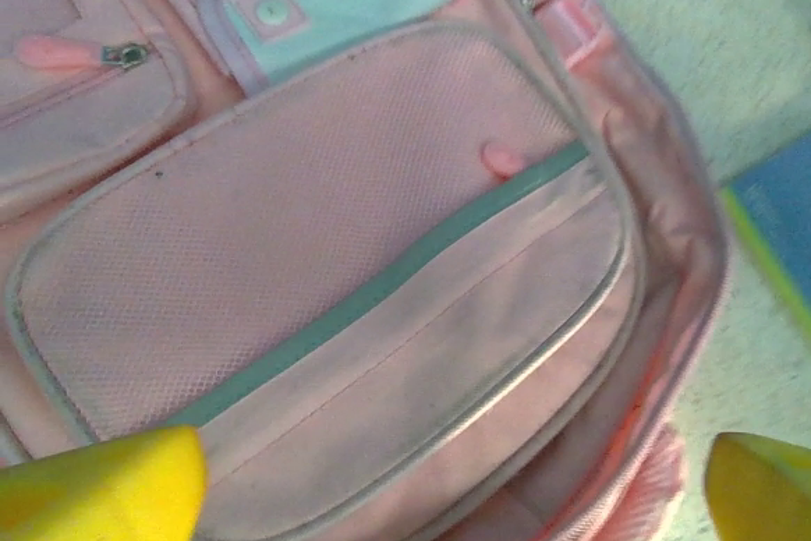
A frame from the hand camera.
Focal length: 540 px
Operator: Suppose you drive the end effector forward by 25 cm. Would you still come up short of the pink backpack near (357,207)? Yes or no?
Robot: no
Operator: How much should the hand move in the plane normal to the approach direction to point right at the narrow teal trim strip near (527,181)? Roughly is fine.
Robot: right by 3 cm, then up by 0 cm
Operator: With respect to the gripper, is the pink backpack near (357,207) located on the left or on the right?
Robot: left
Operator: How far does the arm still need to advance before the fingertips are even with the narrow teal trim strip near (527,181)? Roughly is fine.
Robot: around 14 cm
